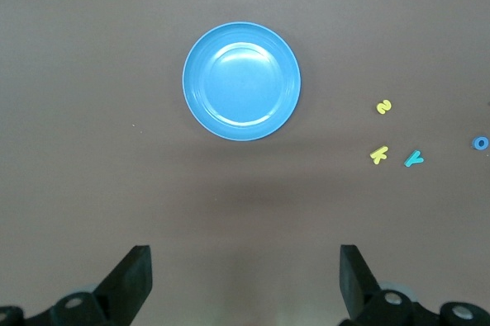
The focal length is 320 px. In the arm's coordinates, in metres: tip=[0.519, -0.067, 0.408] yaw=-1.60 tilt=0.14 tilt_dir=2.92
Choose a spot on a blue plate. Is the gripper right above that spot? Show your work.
Blue plate: at (241, 78)
Where the gripper would land: (266, 115)
Error right in the picture ≈ -0.043 m
Error up in the picture ≈ 0.064 m
Picture right, in the arm's axes = (cos(yaw), sin(yaw)) = (cos(-1.60), sin(-1.60)) = (-0.029, -1.000)
Picture up, in the arm's axes = (-sin(yaw), cos(yaw)) = (1.000, -0.029)
Move = error right × picture right + error up × picture up = -0.043 × (-0.029, -1.000) + 0.064 × (1.000, -0.029) = (0.065, 0.041) m
New position = tip + move = (0.519, -0.067) + (0.065, 0.041) = (0.584, -0.026) m
Length of the move = √(0.065² + 0.041²) = 0.077 m
Lined up (within 0.02 m)? 0.077 ≥ 0.02, so no
